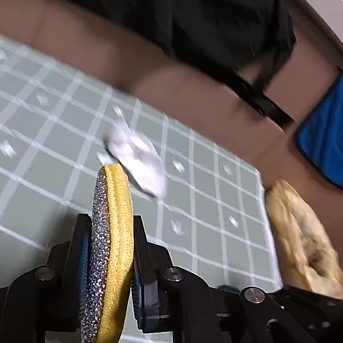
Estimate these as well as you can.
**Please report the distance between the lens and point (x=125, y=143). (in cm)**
27.9 centimetres.

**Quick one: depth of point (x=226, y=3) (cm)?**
29.8 centimetres.

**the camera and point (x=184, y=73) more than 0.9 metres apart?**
No.

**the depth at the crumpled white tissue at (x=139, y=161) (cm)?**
29.0 centimetres.

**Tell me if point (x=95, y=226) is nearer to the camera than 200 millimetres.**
Yes.

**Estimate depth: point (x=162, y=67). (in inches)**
14.6 inches.

